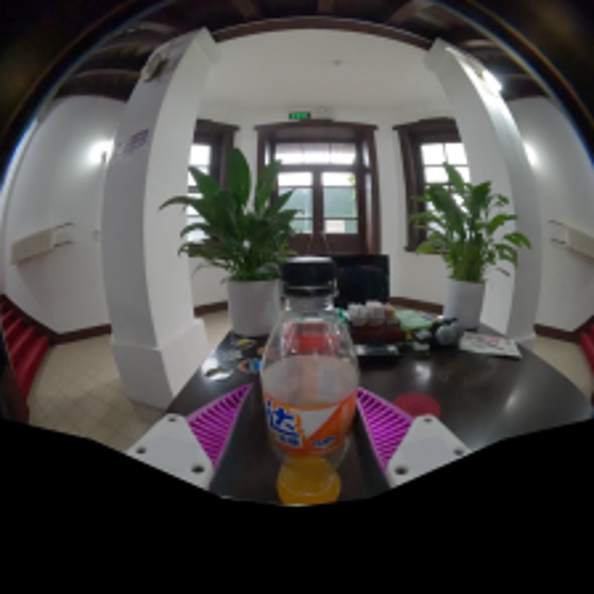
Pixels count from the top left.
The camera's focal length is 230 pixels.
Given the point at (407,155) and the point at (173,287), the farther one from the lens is the point at (407,155).
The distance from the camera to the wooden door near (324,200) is 3.53 metres.
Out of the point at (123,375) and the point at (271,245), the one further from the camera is the point at (123,375).
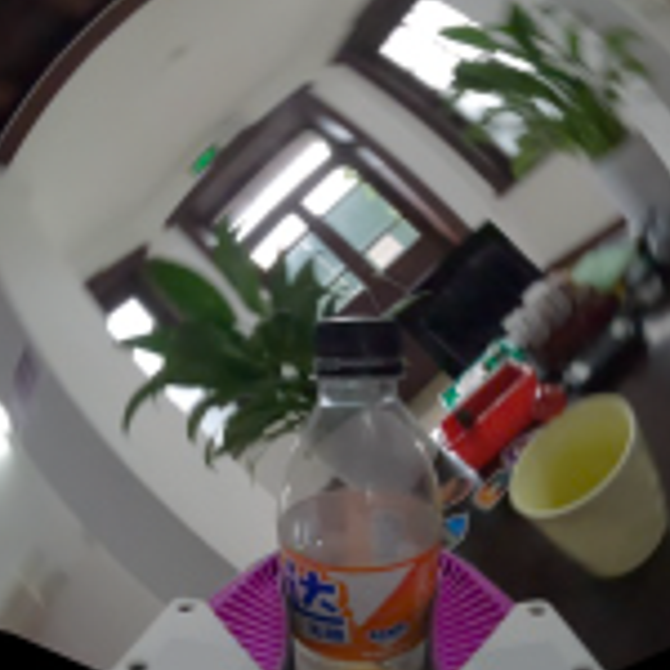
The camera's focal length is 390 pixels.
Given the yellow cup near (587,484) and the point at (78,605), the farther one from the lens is the point at (78,605).
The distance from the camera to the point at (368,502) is 0.09 metres.
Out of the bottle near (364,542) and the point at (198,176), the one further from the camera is the point at (198,176).
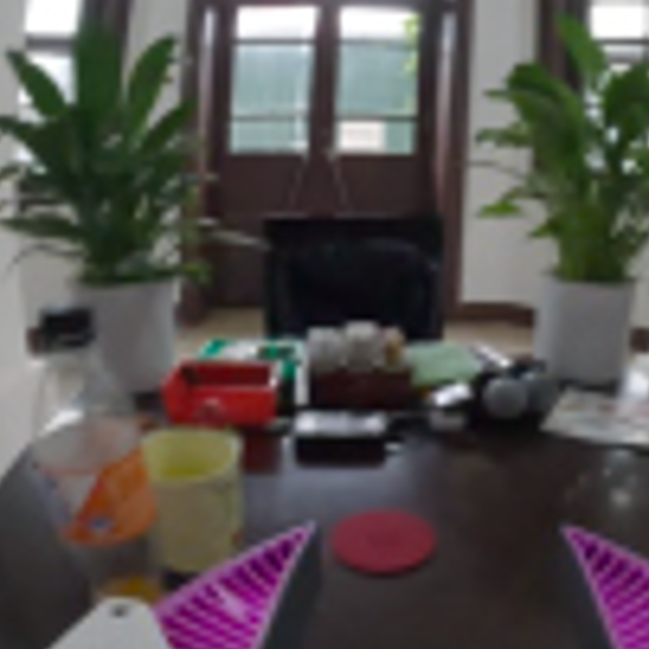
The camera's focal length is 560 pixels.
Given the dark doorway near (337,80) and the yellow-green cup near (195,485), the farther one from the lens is the dark doorway.
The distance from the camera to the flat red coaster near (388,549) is 0.45 metres.
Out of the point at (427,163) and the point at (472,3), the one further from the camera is the point at (427,163).
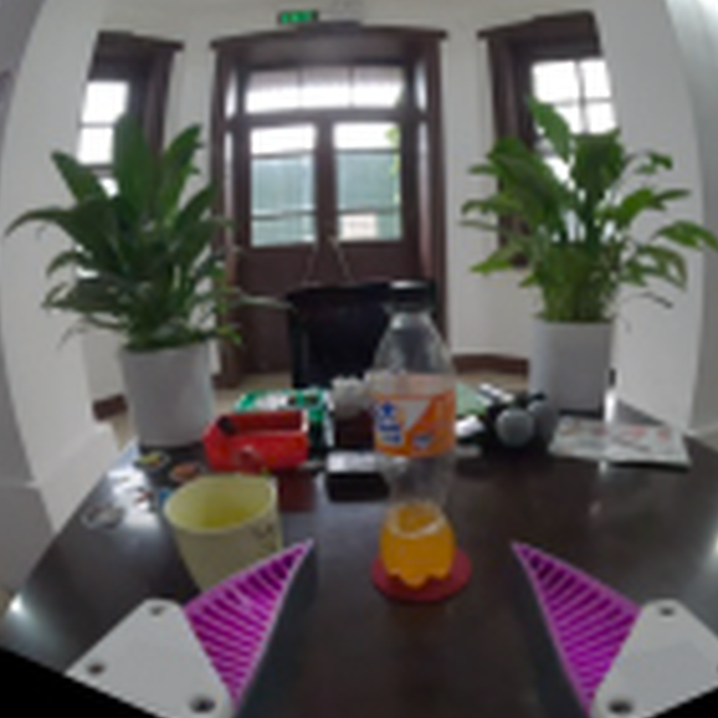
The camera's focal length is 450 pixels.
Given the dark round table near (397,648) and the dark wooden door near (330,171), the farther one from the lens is the dark wooden door.
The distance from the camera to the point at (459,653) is 0.26 metres.
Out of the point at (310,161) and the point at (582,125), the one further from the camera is the point at (310,161).
